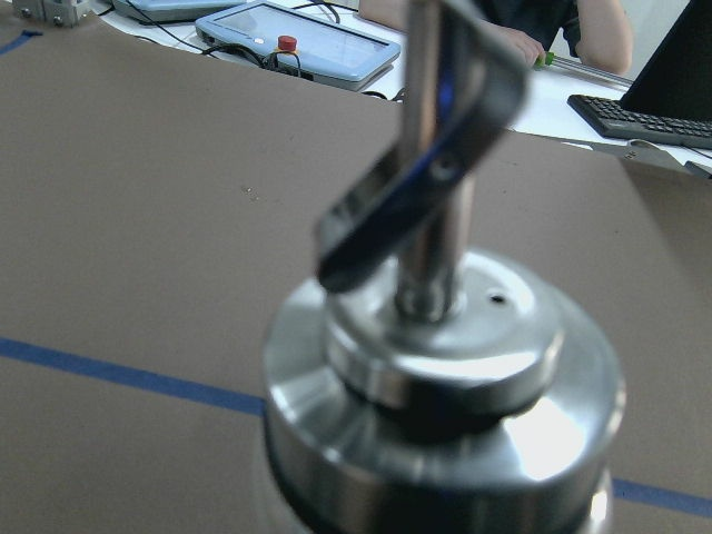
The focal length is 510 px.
camera-to-spot at pixel (403, 473) distance ... 10.3 centimeters
camera-to-spot at pixel (376, 29) distance ... 106.2 centimeters
camera-to-spot at pixel (5, 318) distance ... 25.8 centimeters
camera-to-spot at pixel (593, 183) distance ... 50.4 centimeters
camera-to-spot at pixel (266, 428) distance ... 12.8 centimeters
camera-to-spot at pixel (576, 19) distance ... 114.3 centimeters
the spot at pixel (60, 96) distance from lens ... 42.9 centimeters
Euclidean distance the spot at pixel (403, 473) to the spot at pixel (266, 428) ... 4.0 centimeters
